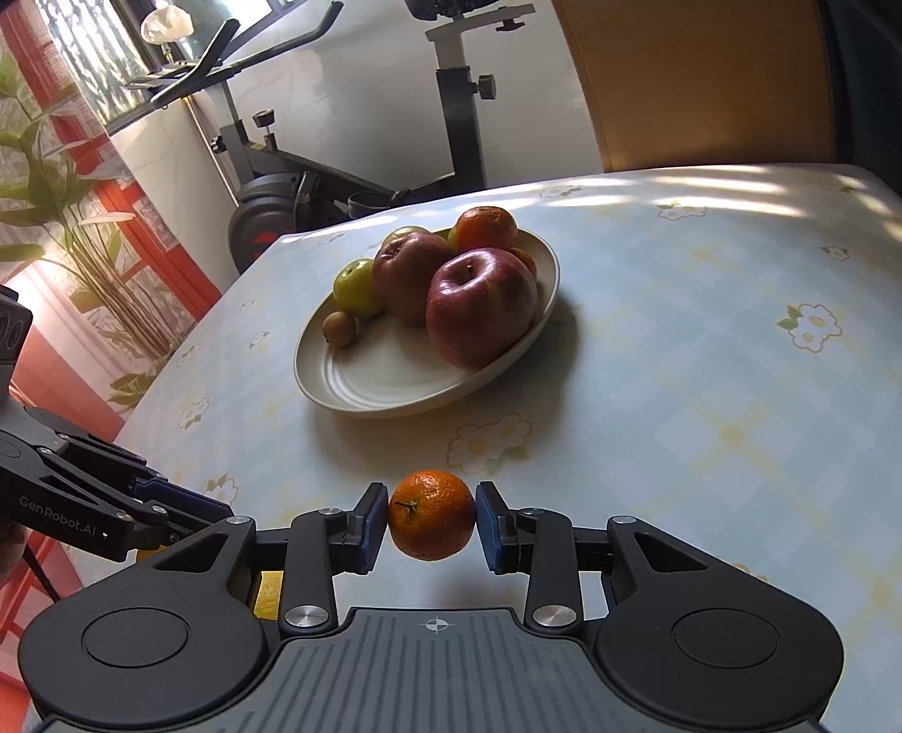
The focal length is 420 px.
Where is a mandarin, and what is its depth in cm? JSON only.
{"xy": [432, 523], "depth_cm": 12.9}
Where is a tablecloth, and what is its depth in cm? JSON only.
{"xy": [705, 406], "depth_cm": 17.7}
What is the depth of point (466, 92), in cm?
64.3
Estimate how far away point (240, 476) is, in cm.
28.1
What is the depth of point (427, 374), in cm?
26.6
